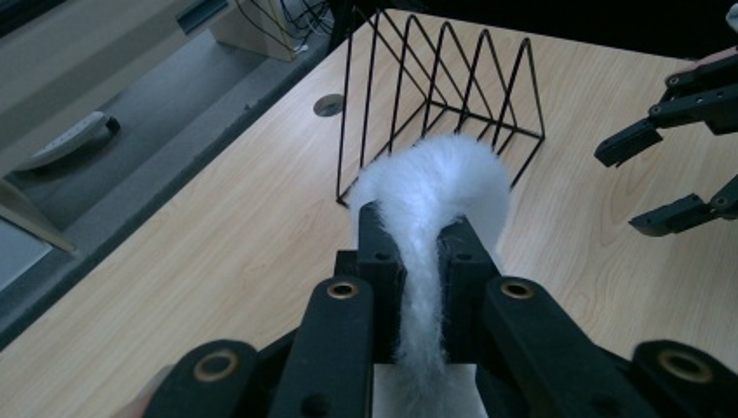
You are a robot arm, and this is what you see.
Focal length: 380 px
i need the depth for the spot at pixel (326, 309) 2.6 inches
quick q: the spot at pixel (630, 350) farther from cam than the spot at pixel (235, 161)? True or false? False
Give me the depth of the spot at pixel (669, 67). 17.9 inches
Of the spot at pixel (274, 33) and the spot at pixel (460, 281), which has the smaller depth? The spot at pixel (460, 281)
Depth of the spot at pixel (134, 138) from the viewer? 64.1 inches
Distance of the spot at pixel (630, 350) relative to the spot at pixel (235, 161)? 18.8 inches
